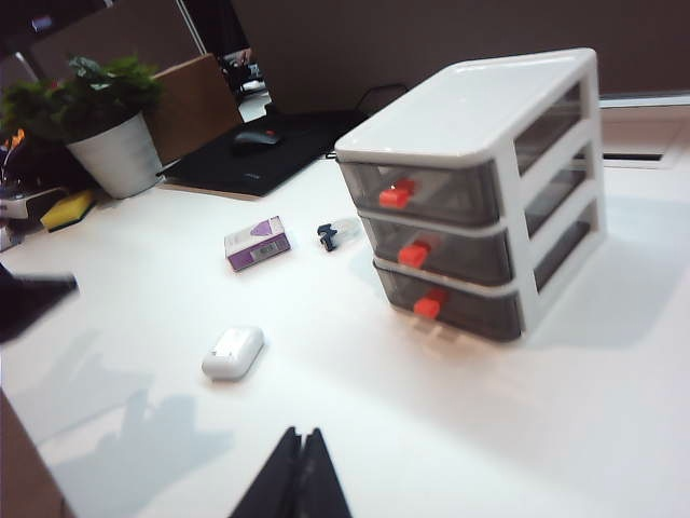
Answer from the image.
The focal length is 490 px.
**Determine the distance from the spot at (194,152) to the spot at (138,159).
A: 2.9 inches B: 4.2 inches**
B

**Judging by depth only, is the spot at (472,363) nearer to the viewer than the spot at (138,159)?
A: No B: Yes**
B

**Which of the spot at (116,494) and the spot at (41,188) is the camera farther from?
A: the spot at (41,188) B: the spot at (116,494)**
A

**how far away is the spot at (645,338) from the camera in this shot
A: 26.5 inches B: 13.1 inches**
B

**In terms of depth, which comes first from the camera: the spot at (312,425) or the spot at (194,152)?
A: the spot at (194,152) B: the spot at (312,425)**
B

